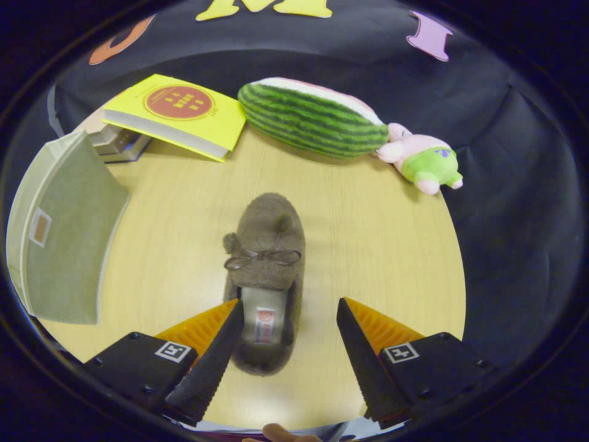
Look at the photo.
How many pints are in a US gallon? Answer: 8 pints
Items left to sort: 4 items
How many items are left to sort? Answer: There are 4 items left to sort.
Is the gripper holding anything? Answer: No, its jaws are open and it isn't gripping anything.
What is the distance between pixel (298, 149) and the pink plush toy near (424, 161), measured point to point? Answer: They're about 24.8 cm apart.
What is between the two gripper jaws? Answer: A brown fuzzy shoe
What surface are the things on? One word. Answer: Table
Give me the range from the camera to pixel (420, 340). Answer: Depth: 6.6 cm.
